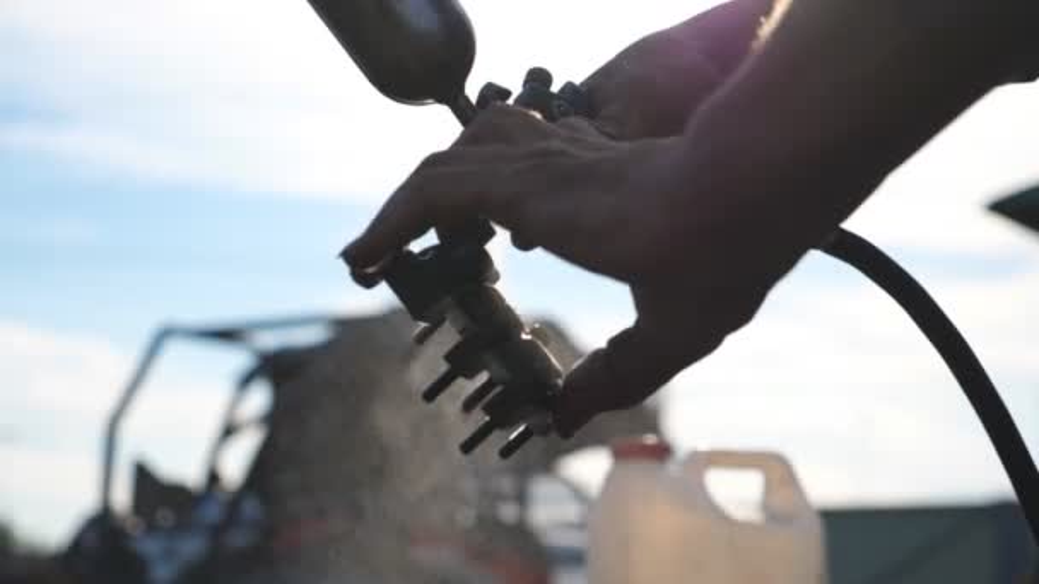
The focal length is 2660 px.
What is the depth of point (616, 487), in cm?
165.4
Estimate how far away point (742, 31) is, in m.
1.004
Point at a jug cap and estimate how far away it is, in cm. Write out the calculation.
Position in the image: (641, 448)
Edge pixels: (610, 448), (672, 451)
Span in the image = sqrt((672 - 610)**2 + (451 - 448)**2) = 62 px
Physical span ~ 3.8 cm
Distance from the camera = focal length * physical span / span in the image = 2660 * 3.8 / 62 = 163.0 cm
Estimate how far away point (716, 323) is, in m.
0.880
